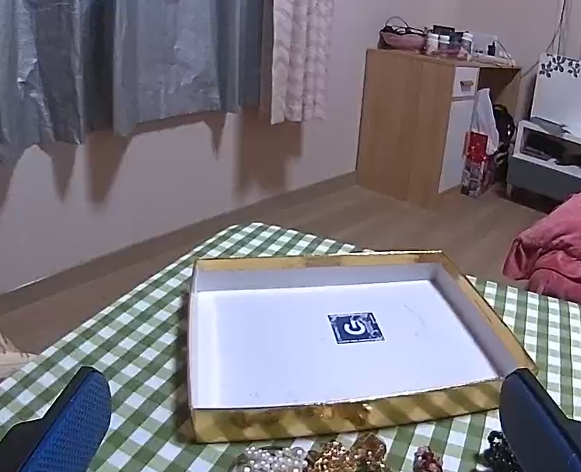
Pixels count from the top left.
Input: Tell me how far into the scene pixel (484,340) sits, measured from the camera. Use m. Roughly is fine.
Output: ~0.4m.
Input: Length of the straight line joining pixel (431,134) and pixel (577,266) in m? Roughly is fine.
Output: ~1.4m.
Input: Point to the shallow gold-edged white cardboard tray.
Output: (470,294)
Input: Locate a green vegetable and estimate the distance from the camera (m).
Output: No green vegetable in view.
